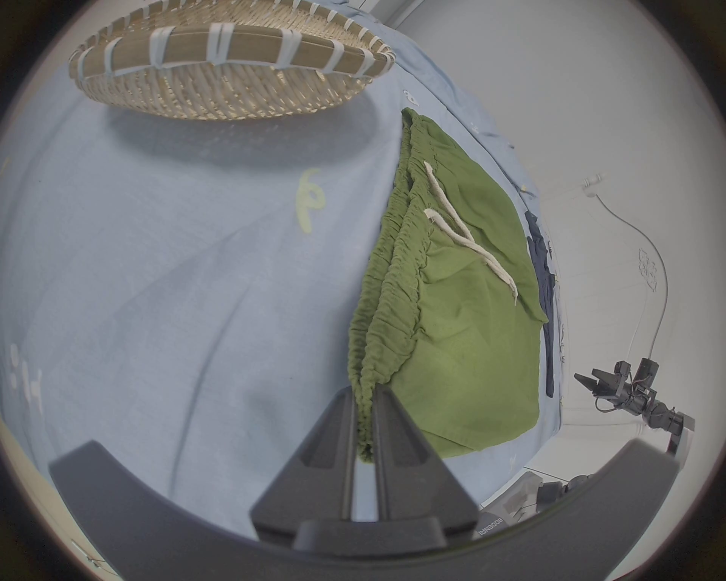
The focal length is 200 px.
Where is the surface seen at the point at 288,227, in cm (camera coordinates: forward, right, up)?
(11.4, -4.6, 3.8)

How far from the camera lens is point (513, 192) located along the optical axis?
0.584 metres

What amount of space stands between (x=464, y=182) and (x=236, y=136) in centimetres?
21.4

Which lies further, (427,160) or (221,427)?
(427,160)

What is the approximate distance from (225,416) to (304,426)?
0.043 meters

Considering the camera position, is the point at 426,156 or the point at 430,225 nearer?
the point at 430,225

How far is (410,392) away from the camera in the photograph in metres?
0.103

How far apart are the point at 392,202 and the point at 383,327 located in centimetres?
10.2

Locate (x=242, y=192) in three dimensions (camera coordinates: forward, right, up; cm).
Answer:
(10.1, -7.3, 6.0)

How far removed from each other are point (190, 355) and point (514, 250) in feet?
1.127

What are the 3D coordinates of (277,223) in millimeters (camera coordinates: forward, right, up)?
(110, -52, 40)

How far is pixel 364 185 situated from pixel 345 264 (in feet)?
0.256

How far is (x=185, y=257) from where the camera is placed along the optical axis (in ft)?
0.260

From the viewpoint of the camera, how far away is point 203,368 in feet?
0.246

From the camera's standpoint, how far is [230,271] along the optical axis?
0.092 metres

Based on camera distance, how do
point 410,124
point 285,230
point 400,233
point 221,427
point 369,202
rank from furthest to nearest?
1. point 410,124
2. point 369,202
3. point 400,233
4. point 285,230
5. point 221,427

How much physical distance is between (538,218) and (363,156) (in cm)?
100.1

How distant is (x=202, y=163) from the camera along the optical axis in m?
0.088

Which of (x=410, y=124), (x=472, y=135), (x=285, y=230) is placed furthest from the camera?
(x=472, y=135)

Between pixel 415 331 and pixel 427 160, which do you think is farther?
pixel 427 160

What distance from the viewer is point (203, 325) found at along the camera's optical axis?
0.080 meters

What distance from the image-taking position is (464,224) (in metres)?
0.187

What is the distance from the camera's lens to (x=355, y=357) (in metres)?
0.100
